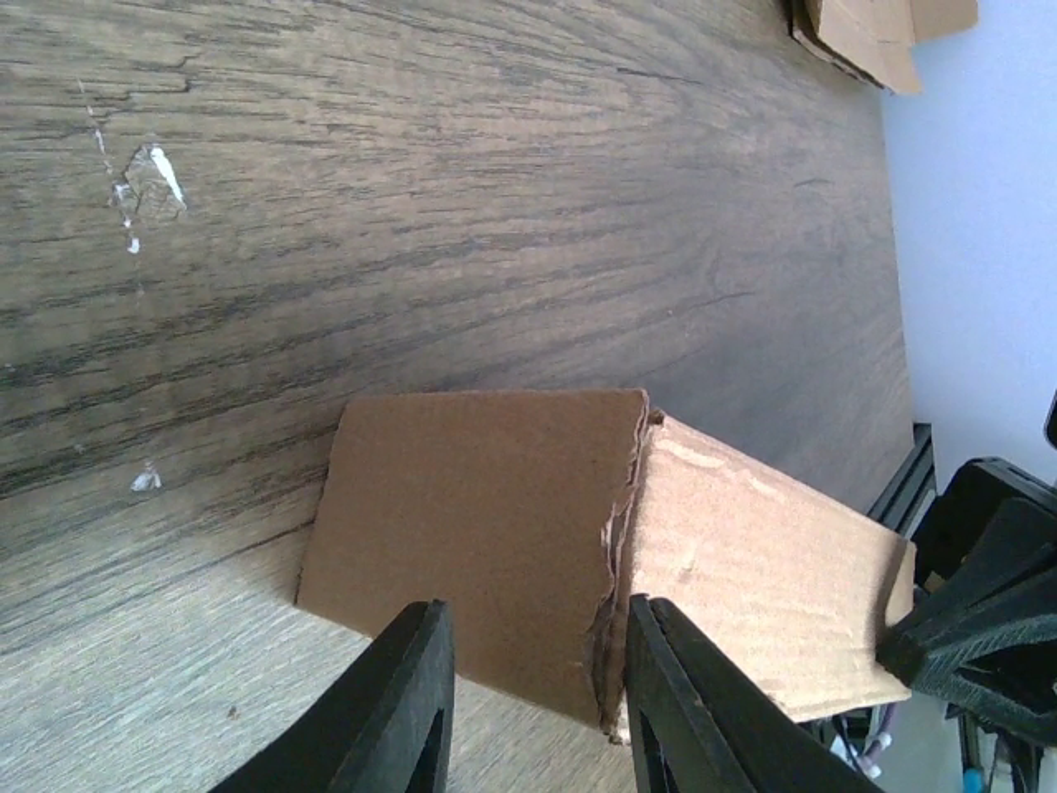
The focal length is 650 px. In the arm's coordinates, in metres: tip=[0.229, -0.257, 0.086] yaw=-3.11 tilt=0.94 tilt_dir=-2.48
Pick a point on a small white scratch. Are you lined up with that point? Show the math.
Small white scratch: at (149, 479)
Where the gripper would land if it went straight down: (536, 637)
Error right in the image ≈ -0.027 m
Error up in the image ≈ 0.022 m
Image right, in the arm's axes = (cos(yaw), sin(yaw)) = (cos(-3.11), sin(-3.11)) = (-1.000, -0.032)
Image up, in the arm's axes = (-sin(yaw), cos(yaw)) = (0.032, -1.000)
Move = error right * image right + error up * image up = -0.027 * (-1.000, -0.032) + 0.022 * (0.032, -1.000) = (0.028, -0.021) m
Goal = tip + move = (0.229, -0.257) + (0.028, -0.021) = (0.257, -0.278) m
Length of the move = sqrt(0.028^2 + (-0.021)^2) = 0.035 m
Lined up (within 0.02 m)? 0.035 >= 0.02, so no
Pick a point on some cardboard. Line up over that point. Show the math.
Cardboard: at (530, 508)
Where the gripper would land if it went straight down: (536, 637)
Error right in the image ≈ 0.010 m
Error up in the image ≈ 0.018 m
Image right, in the arm's axes = (cos(yaw), sin(yaw)) = (cos(-3.11), sin(-3.11)) = (-1.000, -0.032)
Image up, in the arm's axes = (-sin(yaw), cos(yaw)) = (0.032, -1.000)
Move = error right * image right + error up * image up = 0.010 * (-1.000, -0.032) + 0.018 * (0.032, -1.000) = (-0.009, -0.018) m
Goal = tip + move = (0.229, -0.257) + (-0.009, -0.018) = (0.220, -0.275) m
Length of the move = sqrt((-0.009)^2 + (-0.018)^2) = 0.02012 m
Lined up to begin with (within 0.02 m)? 0.02012 >= 0.02, so no
